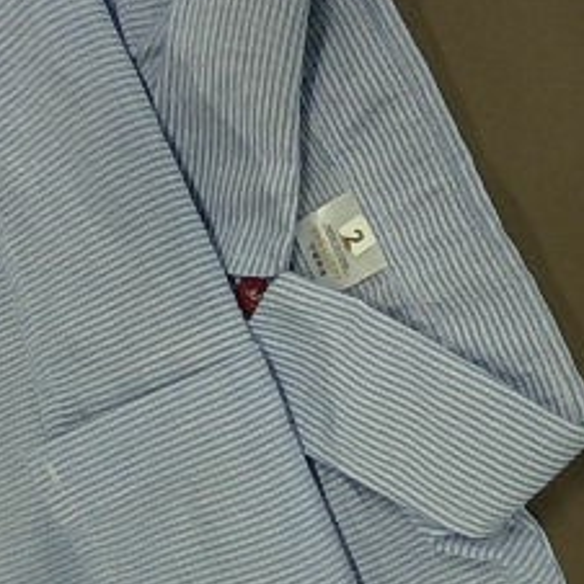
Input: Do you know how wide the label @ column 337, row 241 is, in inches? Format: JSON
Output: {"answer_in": 0.9}
